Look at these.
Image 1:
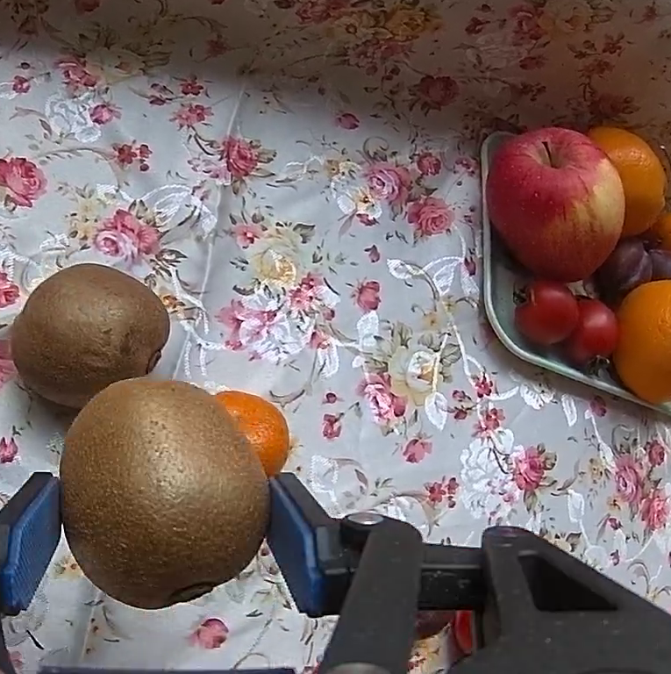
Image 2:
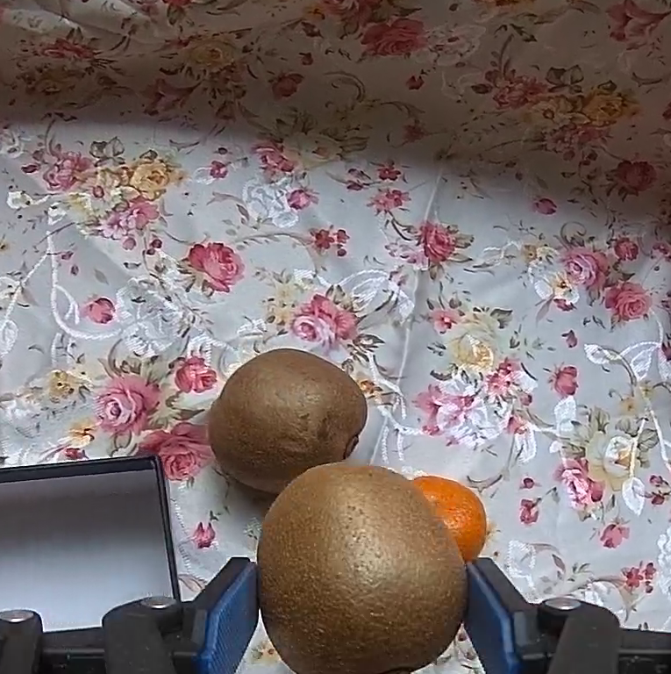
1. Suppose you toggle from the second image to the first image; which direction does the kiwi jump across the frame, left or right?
left
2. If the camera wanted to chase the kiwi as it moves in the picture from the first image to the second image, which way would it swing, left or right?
right
